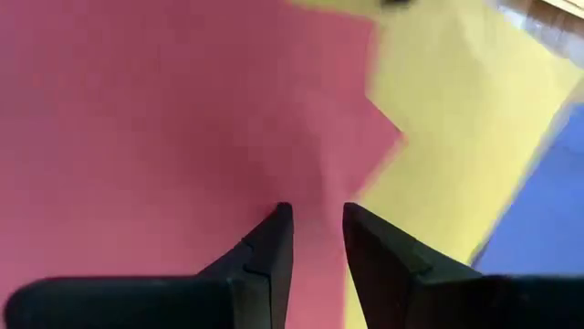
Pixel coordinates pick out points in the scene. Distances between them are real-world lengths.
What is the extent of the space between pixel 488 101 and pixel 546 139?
4.4cm

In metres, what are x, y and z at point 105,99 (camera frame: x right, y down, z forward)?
(-0.057, -0.021, 0.088)

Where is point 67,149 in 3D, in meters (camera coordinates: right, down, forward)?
(-0.068, -0.005, 0.088)

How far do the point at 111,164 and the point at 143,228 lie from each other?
0.079ft

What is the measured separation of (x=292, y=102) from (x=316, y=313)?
0.294ft

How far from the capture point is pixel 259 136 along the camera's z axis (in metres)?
0.104

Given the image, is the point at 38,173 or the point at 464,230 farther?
the point at 464,230

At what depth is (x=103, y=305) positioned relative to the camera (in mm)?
35

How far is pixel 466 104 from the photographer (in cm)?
12.8

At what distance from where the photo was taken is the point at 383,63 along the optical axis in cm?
11.2

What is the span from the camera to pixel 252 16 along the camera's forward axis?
0.310ft

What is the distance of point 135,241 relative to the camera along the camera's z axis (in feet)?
0.328

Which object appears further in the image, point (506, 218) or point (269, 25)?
point (506, 218)

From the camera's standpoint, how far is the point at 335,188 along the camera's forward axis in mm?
117

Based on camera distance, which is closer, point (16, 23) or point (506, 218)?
point (16, 23)

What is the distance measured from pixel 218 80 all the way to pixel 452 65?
9.5cm

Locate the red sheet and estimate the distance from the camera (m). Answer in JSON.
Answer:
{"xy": [318, 178], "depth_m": 0.114}

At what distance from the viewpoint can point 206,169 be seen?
0.101 meters
